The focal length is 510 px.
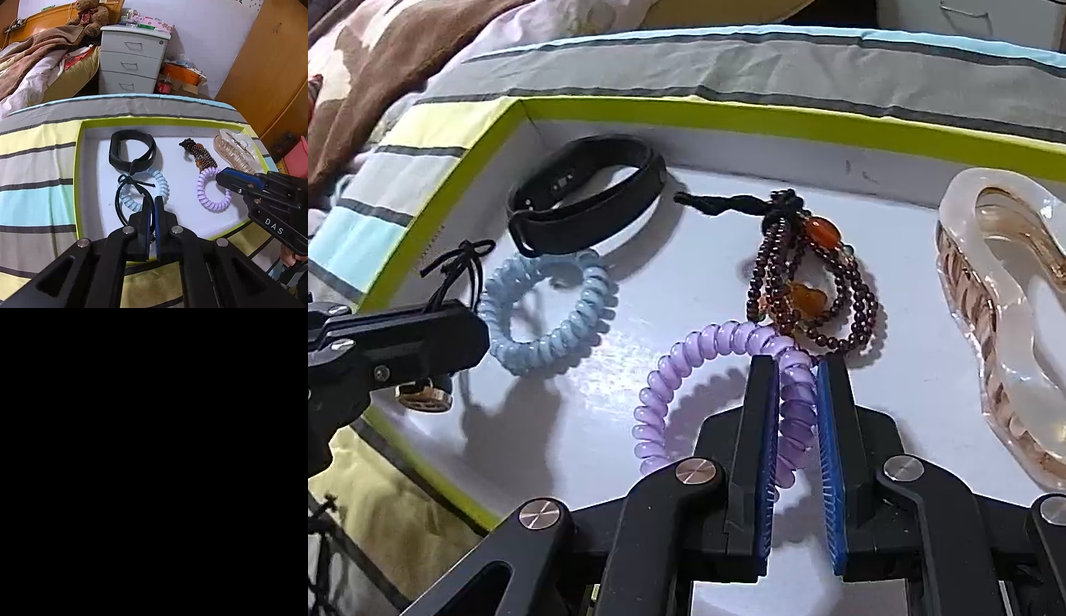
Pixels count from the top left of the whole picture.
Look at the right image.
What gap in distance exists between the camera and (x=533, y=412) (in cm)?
16.5

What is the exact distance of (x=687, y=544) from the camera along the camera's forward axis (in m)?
0.073

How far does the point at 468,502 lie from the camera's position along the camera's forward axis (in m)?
0.123

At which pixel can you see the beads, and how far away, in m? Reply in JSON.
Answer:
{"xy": [813, 286], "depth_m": 0.153}

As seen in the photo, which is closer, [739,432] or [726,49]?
[739,432]

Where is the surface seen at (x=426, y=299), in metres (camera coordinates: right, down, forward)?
(-0.116, -0.001, 0.202)

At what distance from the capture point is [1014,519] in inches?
2.57

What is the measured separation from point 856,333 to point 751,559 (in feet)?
0.284

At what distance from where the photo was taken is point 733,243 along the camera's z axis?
0.175 m

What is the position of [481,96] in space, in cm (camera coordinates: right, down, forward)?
(-14.8, -13.7, 30.7)

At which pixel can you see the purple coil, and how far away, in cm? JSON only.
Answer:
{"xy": [703, 352], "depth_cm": 13.8}

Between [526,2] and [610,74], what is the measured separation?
16.18 inches

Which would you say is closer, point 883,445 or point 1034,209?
point 883,445

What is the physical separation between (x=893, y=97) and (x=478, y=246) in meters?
0.195

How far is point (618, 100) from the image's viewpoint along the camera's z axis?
0.627 ft

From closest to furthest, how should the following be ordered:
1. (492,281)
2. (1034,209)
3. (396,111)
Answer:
(1034,209)
(492,281)
(396,111)

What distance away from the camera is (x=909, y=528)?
0.070 metres

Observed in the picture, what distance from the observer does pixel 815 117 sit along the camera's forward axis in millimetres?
155

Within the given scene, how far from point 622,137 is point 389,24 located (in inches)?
30.34
